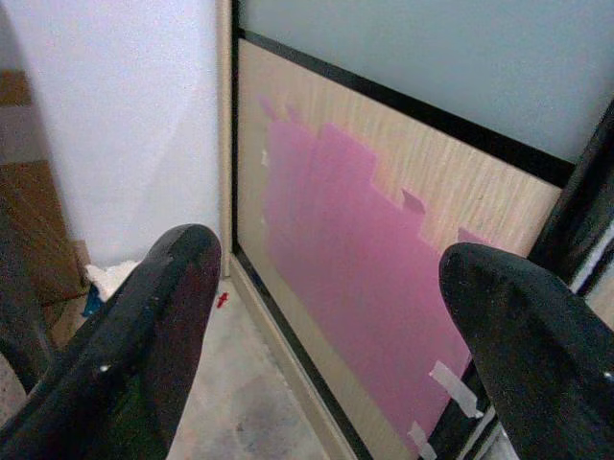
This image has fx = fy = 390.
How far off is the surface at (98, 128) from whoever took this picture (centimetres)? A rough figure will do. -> ~85 centimetres.
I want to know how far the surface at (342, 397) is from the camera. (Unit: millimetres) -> ~719 millimetres.
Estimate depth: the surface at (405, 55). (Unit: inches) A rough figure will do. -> ~17 inches.
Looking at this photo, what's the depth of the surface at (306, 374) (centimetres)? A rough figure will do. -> ~83 centimetres.
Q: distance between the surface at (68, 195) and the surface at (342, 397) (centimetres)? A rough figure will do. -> ~74 centimetres.
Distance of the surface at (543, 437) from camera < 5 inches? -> Yes.
